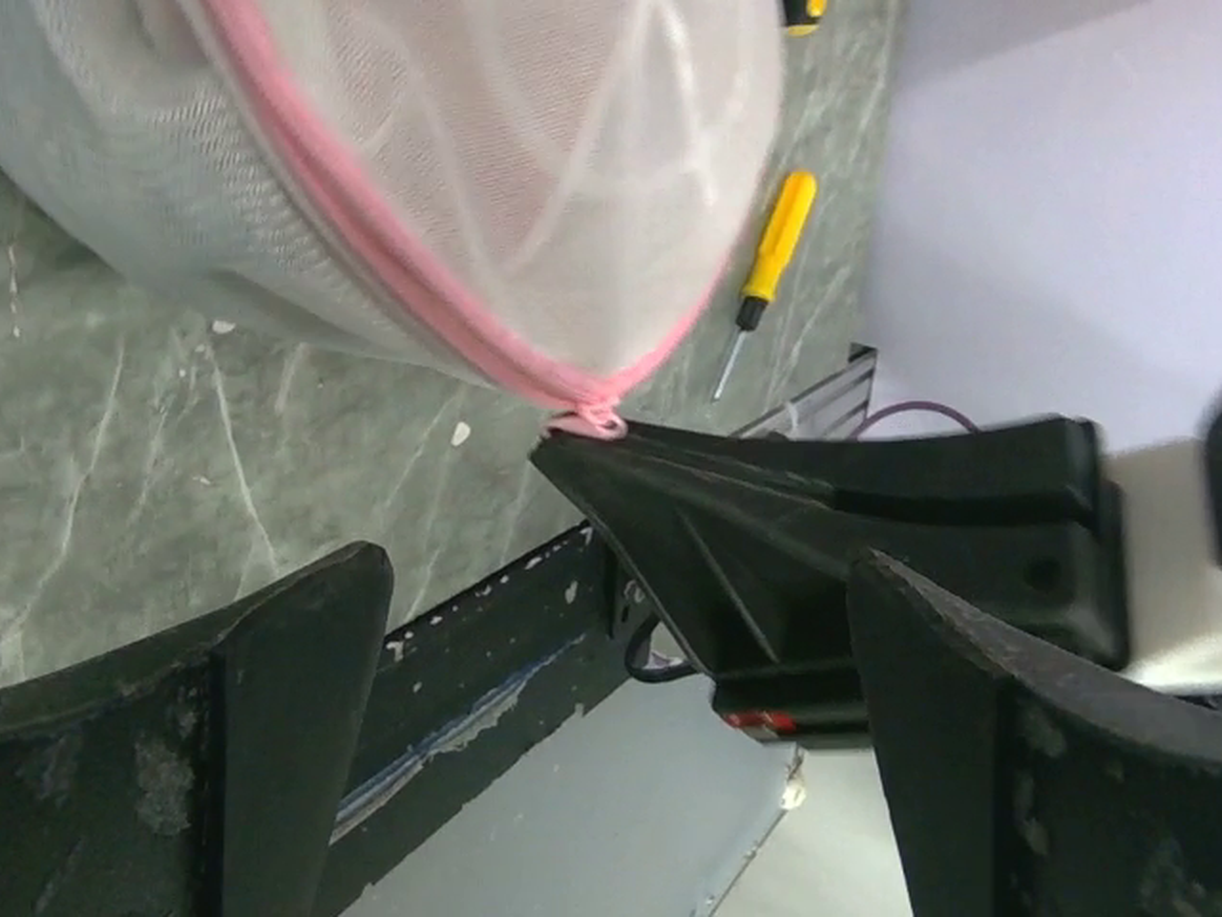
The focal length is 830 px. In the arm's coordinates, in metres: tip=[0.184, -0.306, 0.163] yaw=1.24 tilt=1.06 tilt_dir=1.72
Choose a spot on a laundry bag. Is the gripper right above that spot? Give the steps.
Laundry bag: pixel (434, 182)
Spot straight below the gripper: (158, 389)
Error right in the picture ≈ -0.002 m
Error up in the picture ≈ 0.063 m
Picture right, in the arm's axes = (cos(yaw), sin(yaw)) = (cos(1.24), sin(1.24)) = (0.325, 0.946)
Picture up, in the arm's axes = (-sin(yaw), cos(yaw)) = (-0.946, 0.325)
Move = error right × picture right + error up × picture up = -0.002 × (0.325, 0.946) + 0.063 × (-0.946, 0.325) = (-0.060, 0.019) m
Target = tip + move = (0.184, -0.306) + (-0.060, 0.019) = (0.124, -0.287) m
Distance to move = √((-0.060)² + 0.019²) = 0.063 m
Lined up (within 0.02 m)? 0.063 ≥ 0.02, so no
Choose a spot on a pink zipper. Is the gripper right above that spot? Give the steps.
Pink zipper: pixel (316, 157)
Spot straight below the gripper: (158, 389)
Error right in the picture ≈ -0.021 m, after correcting for the viewing angle (in raw pixels, the point is right of the landing spot)
Error up in the picture ≈ 0.069 m
Picture right, in the arm's axes = (cos(yaw), sin(yaw)) = (cos(1.24), sin(1.24)) = (0.325, 0.946)
Picture up, in the arm's axes = (-sin(yaw), cos(yaw)) = (-0.946, 0.325)
Move = error right × picture right + error up × picture up = -0.021 × (0.325, 0.946) + 0.069 × (-0.946, 0.325) = (-0.072, 0.003) m
Target = tip + move = (0.184, -0.306) + (-0.072, 0.003) = (0.112, -0.303) m
Distance to move = √((-0.072)² + 0.003²) = 0.072 m
Lined up (within 0.02 m)? 0.072 ≥ 0.02, so no
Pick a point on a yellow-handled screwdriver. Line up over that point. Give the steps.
Yellow-handled screwdriver: pixel (783, 230)
Spot straight below the gripper: (158, 389)
Error right in the picture ≈ 0.351 m
Error up in the picture ≈ -0.012 m, after correcting for the viewing angle (in raw pixels, the point is above the landing spot)
Picture right, in the arm's axes = (cos(yaw), sin(yaw)) = (cos(1.24), sin(1.24)) = (0.325, 0.946)
Picture up, in the arm's axes = (-sin(yaw), cos(yaw)) = (-0.946, 0.325)
Move = error right × picture right + error up × picture up = 0.351 × (0.325, 0.946) + (-0.012) × (-0.946, 0.325) = (0.125, 0.328) m
Target = tip + move = (0.184, -0.306) + (0.125, 0.328) = (0.309, 0.022) m
Distance to move = √(0.125² + 0.328²) = 0.351 m
Lined up already (within 0.02 m)? 0.351 ≥ 0.02, so no
